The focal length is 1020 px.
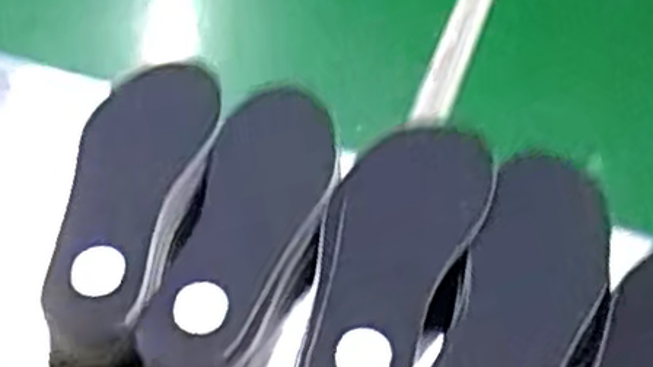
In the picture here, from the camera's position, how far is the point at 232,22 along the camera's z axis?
1478 mm

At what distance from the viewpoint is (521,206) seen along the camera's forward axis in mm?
590

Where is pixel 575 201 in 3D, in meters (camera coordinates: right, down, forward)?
(0.145, 0.011, 0.598)

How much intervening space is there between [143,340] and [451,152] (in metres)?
0.210

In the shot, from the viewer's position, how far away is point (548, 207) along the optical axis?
59.3cm

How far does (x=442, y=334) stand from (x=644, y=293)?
14.0 cm

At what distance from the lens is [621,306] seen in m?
0.602

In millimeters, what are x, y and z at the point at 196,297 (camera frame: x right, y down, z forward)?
(-71, 62, 552)

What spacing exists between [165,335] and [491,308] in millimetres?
176

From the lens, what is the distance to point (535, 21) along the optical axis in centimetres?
111.8

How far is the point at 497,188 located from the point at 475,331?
9.3cm

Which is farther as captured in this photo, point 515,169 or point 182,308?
point 515,169

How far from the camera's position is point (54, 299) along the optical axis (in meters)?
0.554

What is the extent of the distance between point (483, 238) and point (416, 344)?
80mm

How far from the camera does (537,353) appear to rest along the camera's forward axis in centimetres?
53.0

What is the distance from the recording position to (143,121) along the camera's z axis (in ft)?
2.087

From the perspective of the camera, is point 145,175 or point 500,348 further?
point 145,175

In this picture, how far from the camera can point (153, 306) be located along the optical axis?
0.544 metres

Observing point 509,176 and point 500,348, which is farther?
point 509,176

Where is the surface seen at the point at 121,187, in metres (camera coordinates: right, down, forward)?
(-0.121, 0.002, 0.604)

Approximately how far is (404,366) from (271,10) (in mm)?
970
